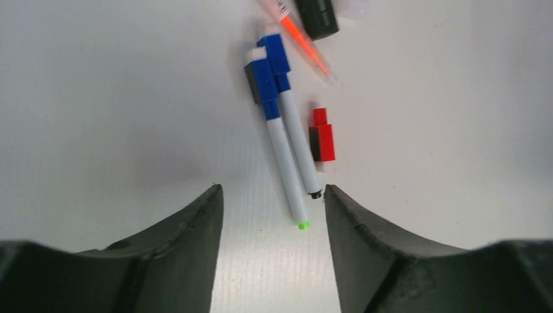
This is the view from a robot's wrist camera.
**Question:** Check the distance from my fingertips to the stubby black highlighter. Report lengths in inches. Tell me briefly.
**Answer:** Right now, the stubby black highlighter is 4.4 inches from the gripper tips.

